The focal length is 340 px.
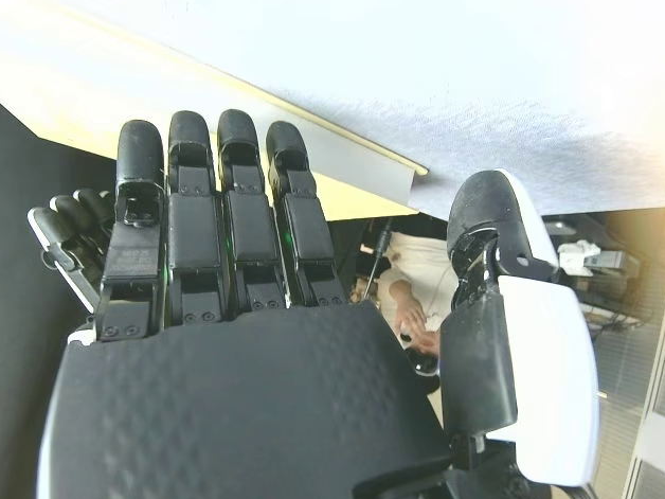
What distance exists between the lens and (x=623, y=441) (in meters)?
1.437

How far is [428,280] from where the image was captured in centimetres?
142.7

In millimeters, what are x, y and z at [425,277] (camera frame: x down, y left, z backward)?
(118, -394, -1435)

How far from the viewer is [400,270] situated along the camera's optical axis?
4.915 ft

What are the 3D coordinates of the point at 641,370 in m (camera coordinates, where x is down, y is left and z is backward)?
(0.553, -1.427, -1.448)

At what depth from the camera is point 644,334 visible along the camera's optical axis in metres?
1.467

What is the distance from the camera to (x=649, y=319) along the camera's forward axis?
145.6 cm

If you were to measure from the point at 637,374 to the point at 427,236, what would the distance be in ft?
3.904

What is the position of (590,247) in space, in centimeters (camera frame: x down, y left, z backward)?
(-0.7, -70.9, -90.3)

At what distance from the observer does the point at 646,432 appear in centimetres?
135.6

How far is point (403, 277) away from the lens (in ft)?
4.855

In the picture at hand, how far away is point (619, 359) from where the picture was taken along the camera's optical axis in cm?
154.3

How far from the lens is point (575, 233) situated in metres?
0.863
